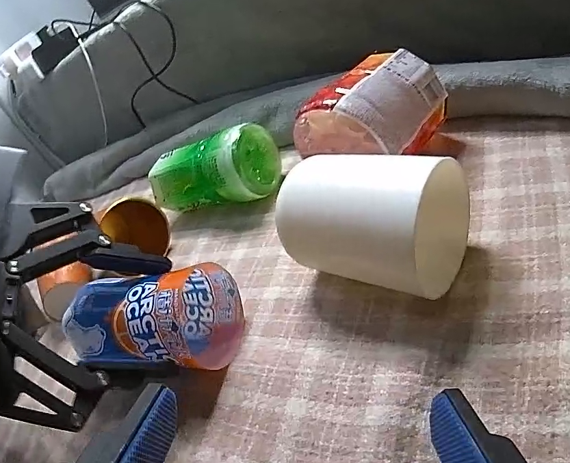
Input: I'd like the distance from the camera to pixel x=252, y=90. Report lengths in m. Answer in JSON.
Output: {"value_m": 0.438}
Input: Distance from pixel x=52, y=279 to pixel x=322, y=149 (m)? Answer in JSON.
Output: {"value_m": 0.274}
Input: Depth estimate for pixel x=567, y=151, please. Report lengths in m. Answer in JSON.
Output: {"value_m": 0.249}
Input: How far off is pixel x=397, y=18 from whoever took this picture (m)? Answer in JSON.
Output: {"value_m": 0.330}
